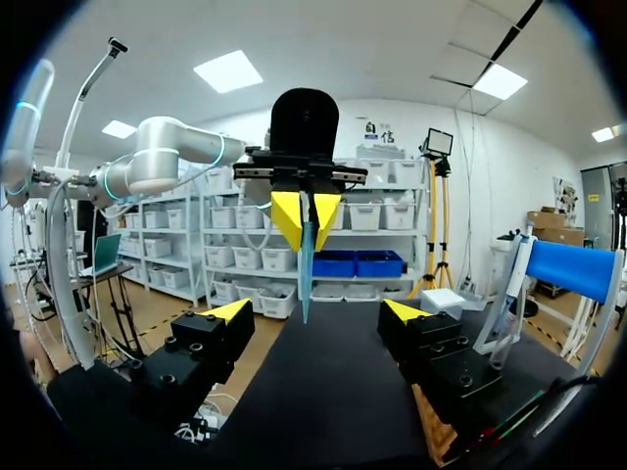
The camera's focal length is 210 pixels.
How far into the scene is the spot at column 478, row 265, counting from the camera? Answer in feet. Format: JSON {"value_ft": 6.9}
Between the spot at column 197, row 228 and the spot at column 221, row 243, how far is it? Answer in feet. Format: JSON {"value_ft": 1.3}
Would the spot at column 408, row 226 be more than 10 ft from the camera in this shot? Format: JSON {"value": false}
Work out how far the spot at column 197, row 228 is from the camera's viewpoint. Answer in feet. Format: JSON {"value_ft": 7.5}
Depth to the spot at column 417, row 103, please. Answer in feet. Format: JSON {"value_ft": 7.1}
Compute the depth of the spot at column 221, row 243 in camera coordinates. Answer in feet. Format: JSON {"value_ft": 8.4}
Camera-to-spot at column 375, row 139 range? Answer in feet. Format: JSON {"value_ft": 7.5}
